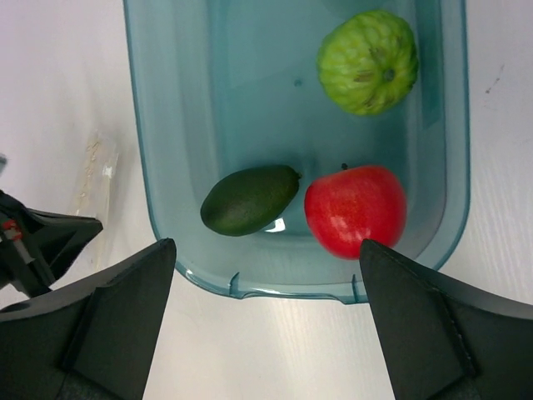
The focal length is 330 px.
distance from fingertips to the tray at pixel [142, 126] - 19.2 centimetres
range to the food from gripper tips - 13.9 centimetres
